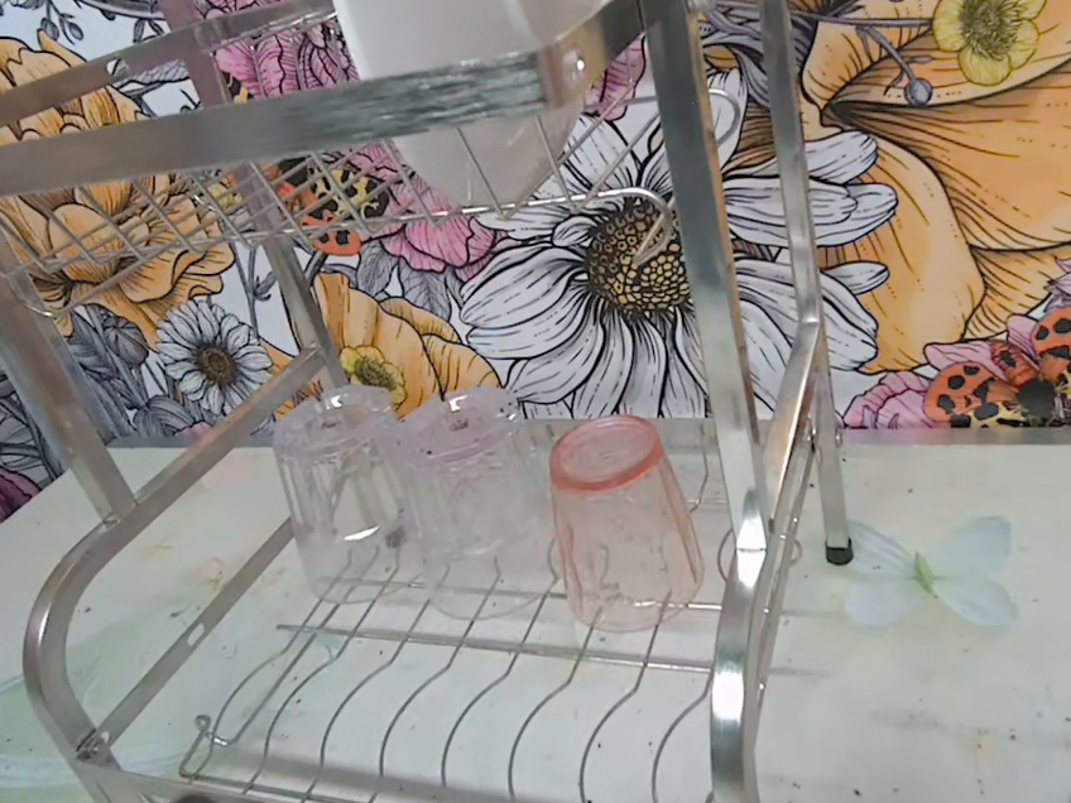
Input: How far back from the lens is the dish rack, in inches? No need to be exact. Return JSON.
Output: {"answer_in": 17}
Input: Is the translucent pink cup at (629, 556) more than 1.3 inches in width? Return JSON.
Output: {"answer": true}
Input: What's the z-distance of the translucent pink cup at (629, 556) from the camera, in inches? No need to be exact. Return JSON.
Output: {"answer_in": 16}
